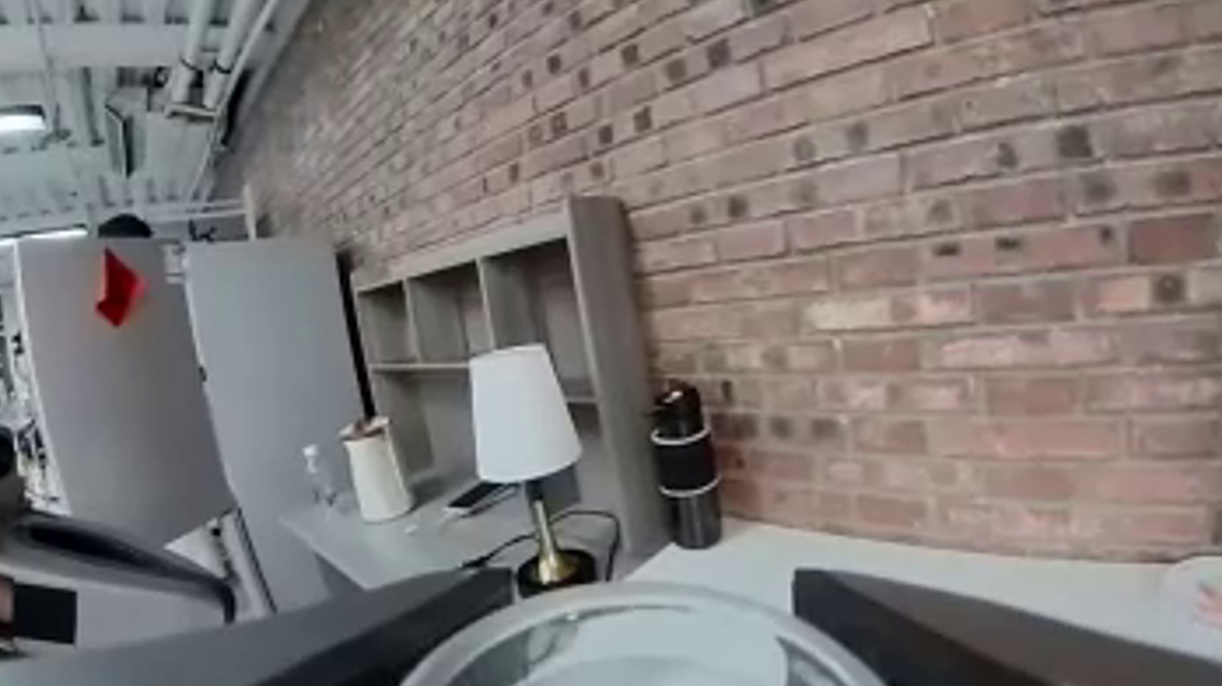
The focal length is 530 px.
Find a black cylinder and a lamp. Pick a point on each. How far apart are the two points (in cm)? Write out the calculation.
Black cylinder: at (677, 421), depth ≈ 78.6 cm
Lamp: at (519, 421), depth ≈ 71.9 cm
Gap in the image plane ≈ 22.4 cm
Depth gap = 78.6 − 71.9 = 6.7 cm
Total distance = √(gap in the image plane² + depth gap²) = √(22.4² + 6.7²) = 23.4 cm
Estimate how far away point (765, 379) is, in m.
0.804
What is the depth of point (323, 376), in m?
1.643
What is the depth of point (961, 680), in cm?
7.1
